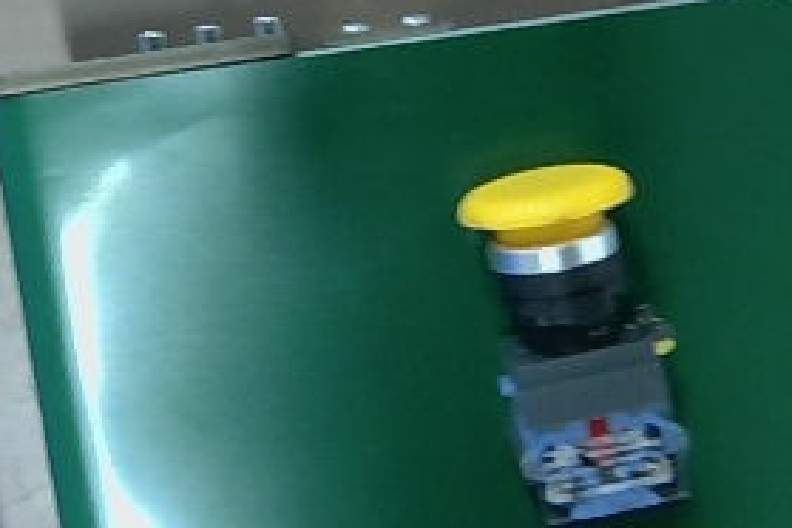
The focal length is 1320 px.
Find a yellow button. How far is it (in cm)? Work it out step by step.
Pixel: (543, 205)
Edges: (458, 220), (632, 191)
Apparent size = √((632 - 458)² + (220 - 191)²) = 176 px
Actual size ≈ 4.1 cm
Depth = focal length · actual size / apparent size = 1320 · 4.1 / 176 = 30.7 cm
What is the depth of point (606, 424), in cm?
30.6
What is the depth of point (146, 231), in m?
0.322
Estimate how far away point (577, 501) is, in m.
0.313
